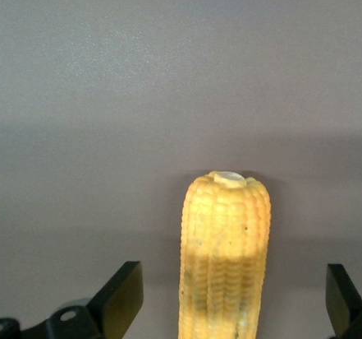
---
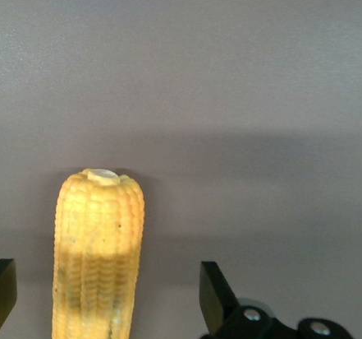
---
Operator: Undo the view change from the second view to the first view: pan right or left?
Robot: right
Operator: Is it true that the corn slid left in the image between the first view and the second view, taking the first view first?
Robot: yes
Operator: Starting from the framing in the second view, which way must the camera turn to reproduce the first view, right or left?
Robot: left
